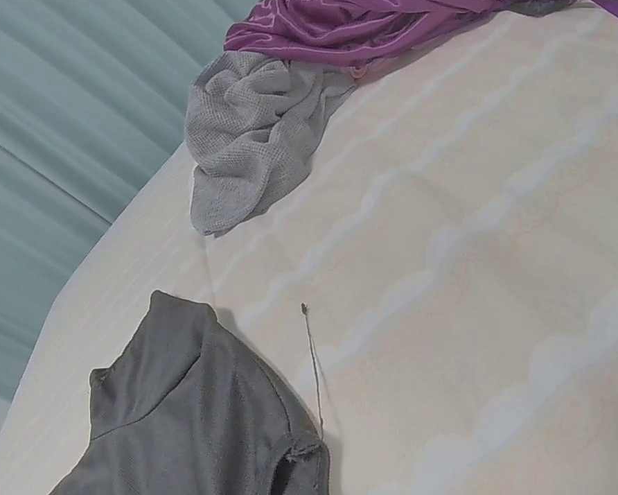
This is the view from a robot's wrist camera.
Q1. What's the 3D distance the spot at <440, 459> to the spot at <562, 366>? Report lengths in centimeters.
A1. 5.3

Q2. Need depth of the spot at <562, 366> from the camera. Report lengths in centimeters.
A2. 10.4

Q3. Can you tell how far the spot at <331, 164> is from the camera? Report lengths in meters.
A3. 0.311

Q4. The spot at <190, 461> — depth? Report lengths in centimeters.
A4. 17.1

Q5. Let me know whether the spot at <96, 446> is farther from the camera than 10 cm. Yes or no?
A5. yes

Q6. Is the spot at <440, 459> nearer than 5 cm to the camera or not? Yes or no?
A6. no

